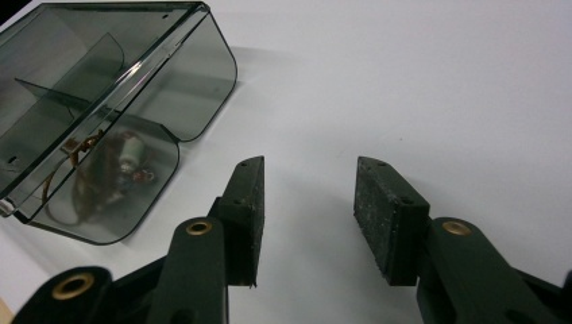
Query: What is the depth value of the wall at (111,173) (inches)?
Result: 5.0 in
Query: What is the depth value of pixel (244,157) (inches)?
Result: 5.9 in
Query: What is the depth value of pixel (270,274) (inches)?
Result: 4.5 in
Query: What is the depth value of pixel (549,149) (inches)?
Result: 4.2 in
